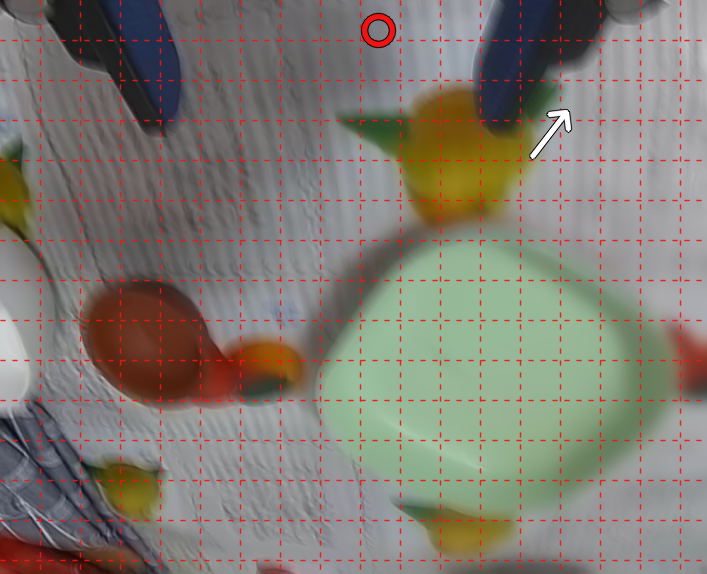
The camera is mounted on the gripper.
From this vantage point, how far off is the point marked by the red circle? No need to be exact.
21 cm
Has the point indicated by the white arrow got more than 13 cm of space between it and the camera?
Yes
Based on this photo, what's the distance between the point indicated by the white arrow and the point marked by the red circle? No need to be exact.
8 cm
